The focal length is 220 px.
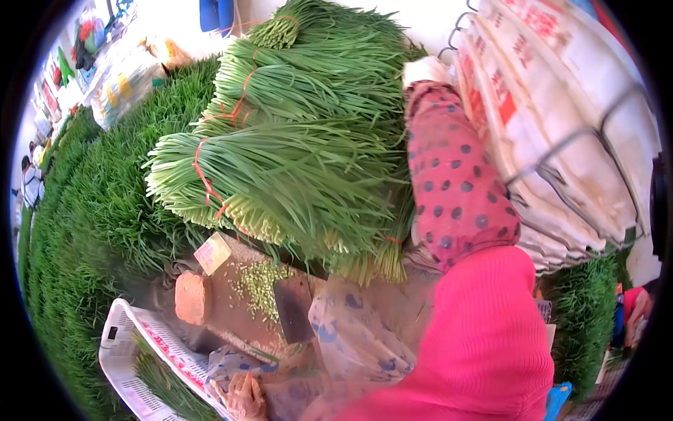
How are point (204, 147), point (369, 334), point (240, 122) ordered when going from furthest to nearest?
point (240, 122) → point (369, 334) → point (204, 147)

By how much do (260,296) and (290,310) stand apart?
9.8 cm

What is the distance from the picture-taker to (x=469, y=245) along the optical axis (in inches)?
6.22

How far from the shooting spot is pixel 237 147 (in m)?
0.324

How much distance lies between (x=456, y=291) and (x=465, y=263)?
0.082ft

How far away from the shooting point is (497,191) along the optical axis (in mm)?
160

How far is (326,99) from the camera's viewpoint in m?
0.441

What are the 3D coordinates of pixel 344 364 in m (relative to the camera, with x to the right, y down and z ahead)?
(0.012, 0.329, 0.359)

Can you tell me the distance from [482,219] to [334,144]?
0.284 meters

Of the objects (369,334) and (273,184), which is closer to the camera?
(273,184)

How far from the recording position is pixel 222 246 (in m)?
0.614

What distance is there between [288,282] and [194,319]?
0.318 metres

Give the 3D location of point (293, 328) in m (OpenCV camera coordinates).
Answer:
(-0.128, 0.344, 0.526)

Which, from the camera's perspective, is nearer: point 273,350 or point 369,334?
point 369,334

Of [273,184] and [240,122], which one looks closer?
[273,184]

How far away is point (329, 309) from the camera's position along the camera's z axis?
420 mm

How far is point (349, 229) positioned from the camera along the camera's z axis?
0.363m

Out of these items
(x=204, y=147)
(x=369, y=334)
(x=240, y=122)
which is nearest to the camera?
(x=204, y=147)

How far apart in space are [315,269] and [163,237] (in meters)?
0.574

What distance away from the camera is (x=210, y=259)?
23.32 inches

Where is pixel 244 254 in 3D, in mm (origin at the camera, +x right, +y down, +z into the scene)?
(-293, 151, 617)

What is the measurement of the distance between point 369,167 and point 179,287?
0.642 metres

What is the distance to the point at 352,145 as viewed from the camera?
37.6 cm
